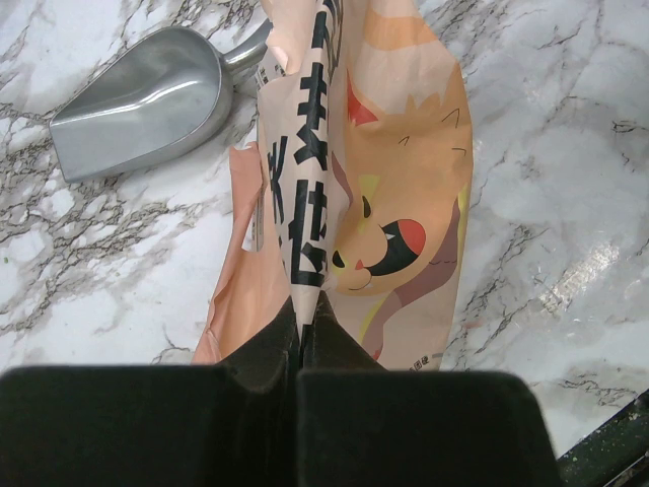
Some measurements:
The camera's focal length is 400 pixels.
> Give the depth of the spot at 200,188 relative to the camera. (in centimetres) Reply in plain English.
Its depth is about 29.3 cm.
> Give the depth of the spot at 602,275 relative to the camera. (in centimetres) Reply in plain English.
Its depth is about 24.1 cm.
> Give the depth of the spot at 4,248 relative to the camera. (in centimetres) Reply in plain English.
Its depth is about 31.8 cm.
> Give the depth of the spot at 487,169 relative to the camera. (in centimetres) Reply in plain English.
Its depth is about 25.9 cm.
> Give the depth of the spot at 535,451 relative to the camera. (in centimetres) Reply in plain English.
Its depth is about 3.0 cm.
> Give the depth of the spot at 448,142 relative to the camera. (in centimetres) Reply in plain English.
Its depth is about 17.0 cm.
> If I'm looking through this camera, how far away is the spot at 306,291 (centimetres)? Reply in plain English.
It's about 10.1 cm away.
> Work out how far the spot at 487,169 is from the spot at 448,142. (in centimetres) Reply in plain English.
Somewhere around 10.3 cm.
